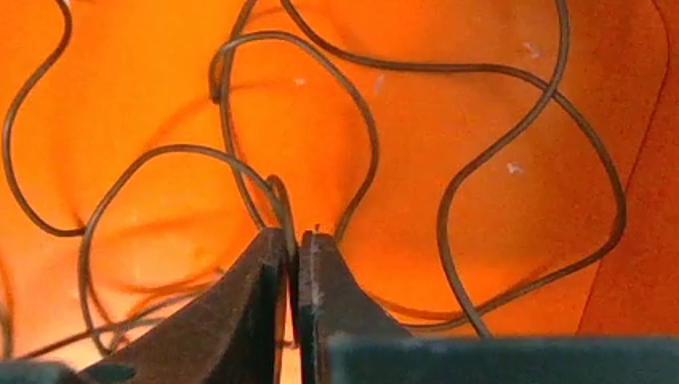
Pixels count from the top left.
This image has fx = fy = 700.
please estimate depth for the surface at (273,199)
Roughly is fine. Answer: 17 cm.
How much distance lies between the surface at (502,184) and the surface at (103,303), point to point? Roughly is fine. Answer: 10 cm.
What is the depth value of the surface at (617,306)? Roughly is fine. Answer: 16 cm.
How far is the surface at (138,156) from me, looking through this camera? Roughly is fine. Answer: 17 cm.
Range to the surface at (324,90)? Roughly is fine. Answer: 17 cm.
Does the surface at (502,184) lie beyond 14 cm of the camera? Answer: Yes.
